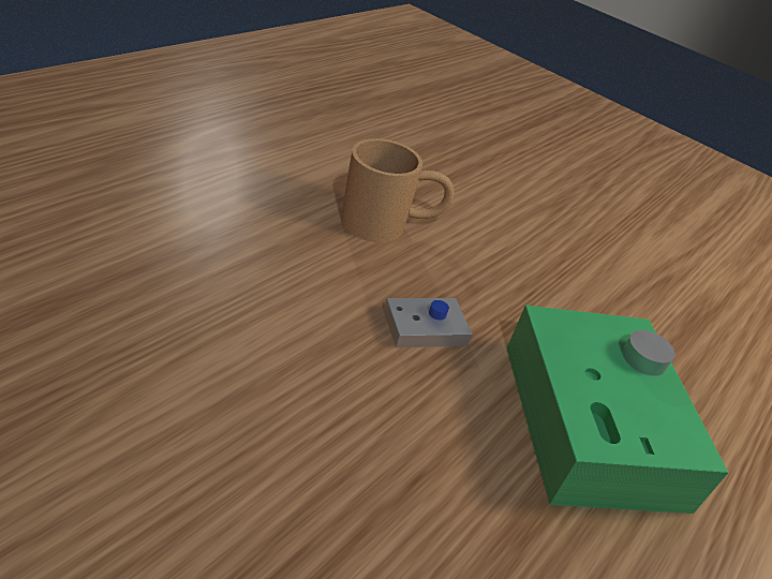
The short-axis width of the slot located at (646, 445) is 0.3 inches.
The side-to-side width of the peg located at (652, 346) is 1.5 inches.
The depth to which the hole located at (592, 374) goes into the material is 0.2 inches.
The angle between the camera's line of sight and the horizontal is 39°.
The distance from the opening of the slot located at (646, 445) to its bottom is 0.2 inches.
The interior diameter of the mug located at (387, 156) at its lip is 2.5 inches.
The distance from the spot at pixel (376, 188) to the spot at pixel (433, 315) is 5.7 inches.
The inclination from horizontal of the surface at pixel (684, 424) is 0°.
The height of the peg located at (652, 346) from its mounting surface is 0.6 inches.
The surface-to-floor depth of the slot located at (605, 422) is 0.5 inches.
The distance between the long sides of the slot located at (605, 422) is 0.6 inches.
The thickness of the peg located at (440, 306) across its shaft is 0.7 inches.
